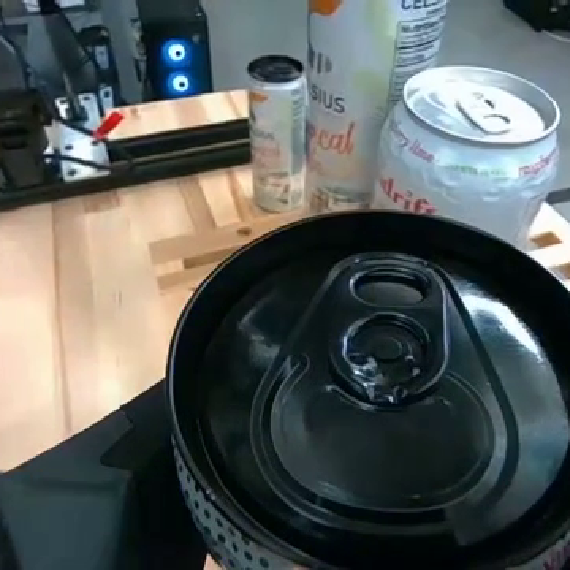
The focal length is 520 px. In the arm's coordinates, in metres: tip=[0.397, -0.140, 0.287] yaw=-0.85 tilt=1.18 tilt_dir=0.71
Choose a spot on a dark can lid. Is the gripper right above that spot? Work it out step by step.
Dark can lid: pixel (393, 380)
Where the gripper would land: (373, 367)
Offset right in the picture: about -0.002 m
Offset up in the picture: about -0.024 m
Picture right, in the arm's axes = (cos(yaw), sin(yaw)) = (cos(-0.85), sin(-0.85)) = (0.660, -0.751)
Picture up, in the arm's axes = (-sin(yaw), cos(yaw)) = (0.751, 0.660)
Move = offset right * picture right + offset up * picture up = -0.002 * (0.660, -0.751) + (-0.024) * (0.751, 0.660) = (-0.019, -0.014) m
Goal = tip + move = (0.397, -0.140) + (-0.019, -0.014) = (0.378, -0.154) m
Length of the move = sqrt((-0.019)^2 + (-0.014)^2) = 0.024 m
Lined up (within 0.02 m)? 0.024 >= 0.02, so no
